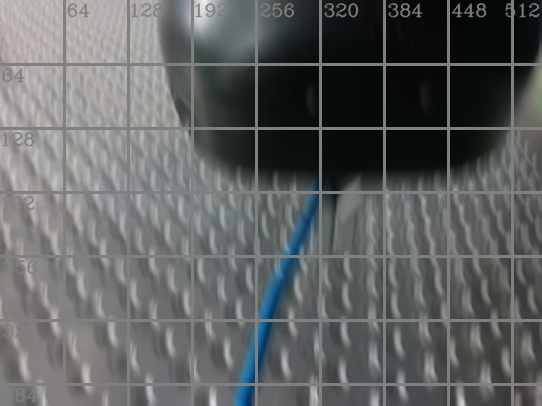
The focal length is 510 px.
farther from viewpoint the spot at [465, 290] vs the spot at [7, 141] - The spot at [7, 141].
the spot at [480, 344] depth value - 190 millimetres.
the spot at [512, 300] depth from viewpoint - 214 millimetres.
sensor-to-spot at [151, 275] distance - 205 millimetres.
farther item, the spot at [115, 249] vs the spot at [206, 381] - The spot at [115, 249].
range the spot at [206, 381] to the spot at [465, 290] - 118 millimetres.
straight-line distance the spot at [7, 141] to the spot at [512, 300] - 263 millimetres.
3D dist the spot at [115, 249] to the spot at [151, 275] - 22 millimetres.
